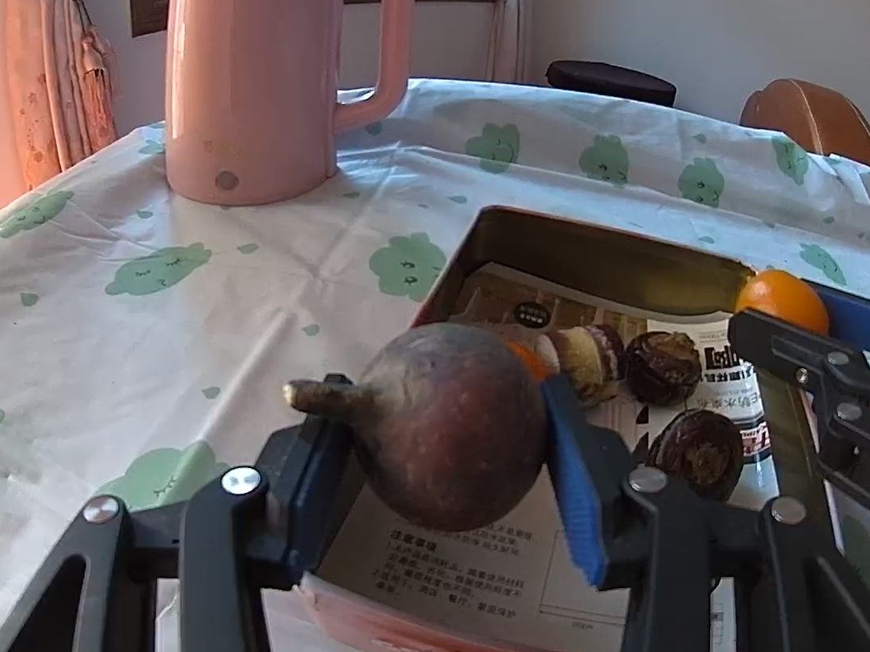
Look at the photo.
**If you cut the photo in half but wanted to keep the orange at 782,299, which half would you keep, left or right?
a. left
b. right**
b. right

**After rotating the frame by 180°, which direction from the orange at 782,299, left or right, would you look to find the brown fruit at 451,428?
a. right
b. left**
a. right

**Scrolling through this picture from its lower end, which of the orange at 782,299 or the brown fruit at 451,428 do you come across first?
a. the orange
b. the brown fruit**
b. the brown fruit

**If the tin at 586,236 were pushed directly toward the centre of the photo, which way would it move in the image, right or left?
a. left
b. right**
a. left

